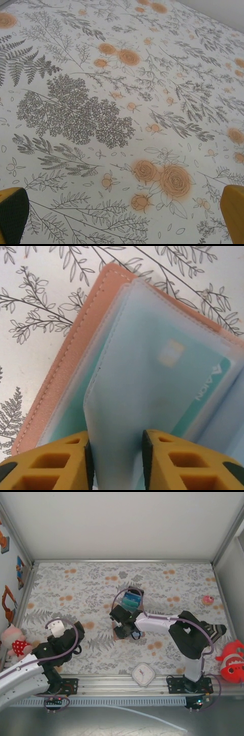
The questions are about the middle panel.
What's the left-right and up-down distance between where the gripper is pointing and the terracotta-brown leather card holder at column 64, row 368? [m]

0.027 m to the left, 0.028 m up.

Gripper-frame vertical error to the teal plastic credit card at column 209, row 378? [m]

0.028 m up.

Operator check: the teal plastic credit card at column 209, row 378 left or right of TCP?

Right.

